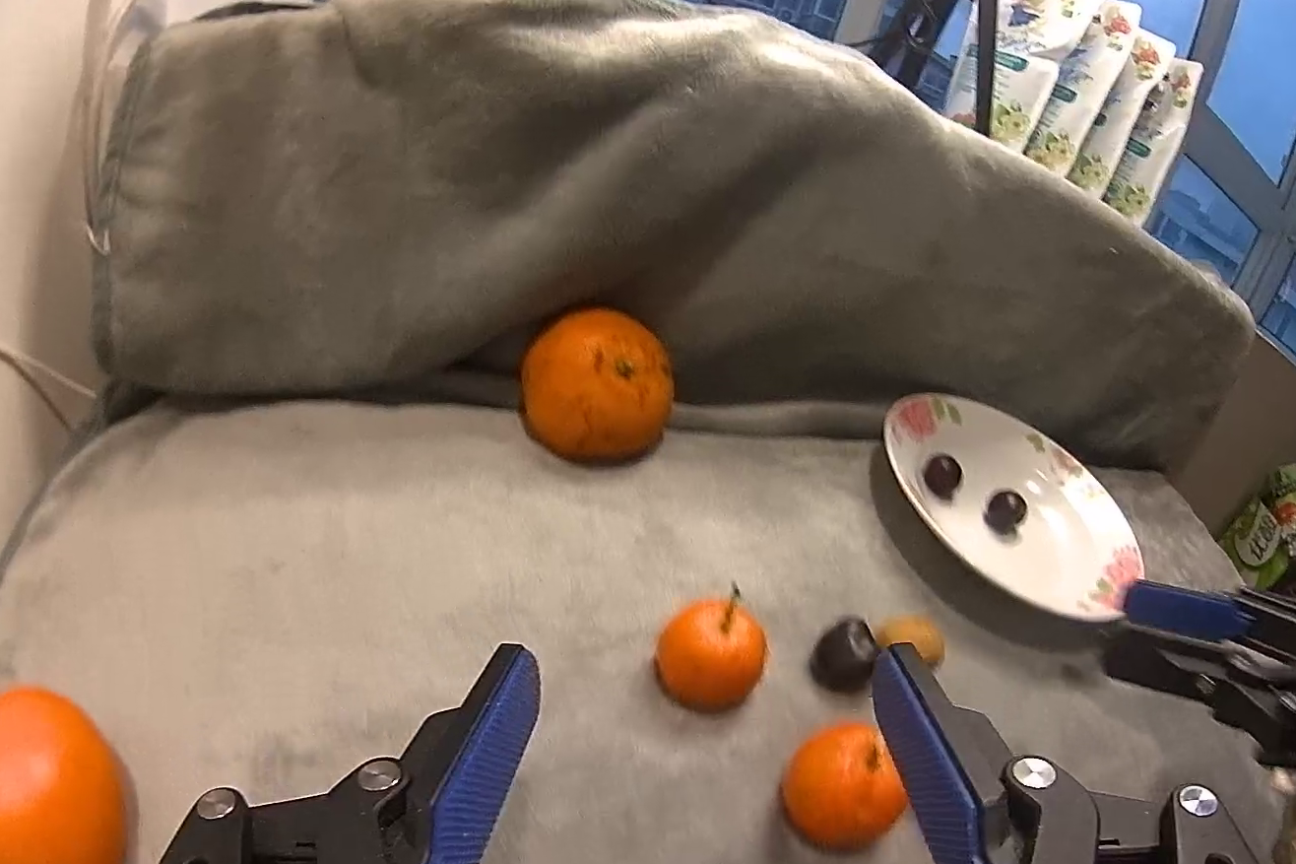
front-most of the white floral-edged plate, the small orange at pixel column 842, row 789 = small orange
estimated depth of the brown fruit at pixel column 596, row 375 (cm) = 25.4
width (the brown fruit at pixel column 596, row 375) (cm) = 6.9
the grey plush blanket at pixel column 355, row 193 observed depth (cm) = 20.4
